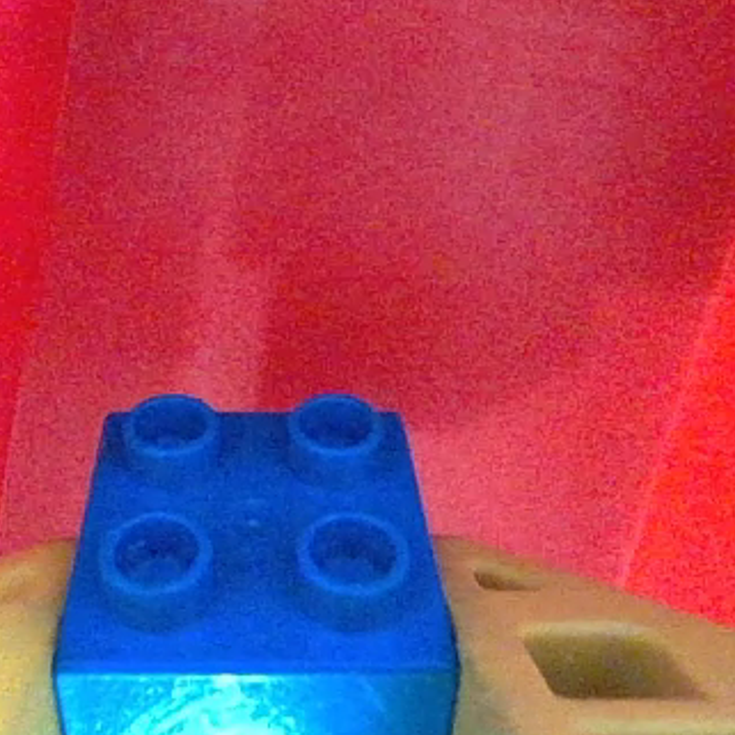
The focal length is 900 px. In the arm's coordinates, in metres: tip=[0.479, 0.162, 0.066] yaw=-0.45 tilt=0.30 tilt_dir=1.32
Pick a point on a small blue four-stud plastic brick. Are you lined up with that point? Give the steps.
Small blue four-stud plastic brick: at (255, 578)
Going straight down, the gripper lands at: (253, 589)
Gap right in the image ≈ 0.001 m
Gap up in the image ≈ 0.012 m
Image right, in the arm's axes = (cos(yaw), sin(yaw)) = (cos(-0.45), sin(-0.45)) = (0.900, -0.435)
Image up, in the arm's axes = (-sin(yaw), cos(yaw)) = (0.435, 0.900)
Move = gap right × image right + gap up × image up = 0.001 × (0.900, -0.435) + 0.012 × (0.435, 0.900) = (0.006, 0.010) m
Goal = tip + move = (0.479, 0.162) + (0.006, 0.010) = (0.485, 0.172) m
Length of the move = √(0.006² + 0.010²) = 0.012 m
Lined up (within 0.02 m)? 0.012 < 0.02, so yes
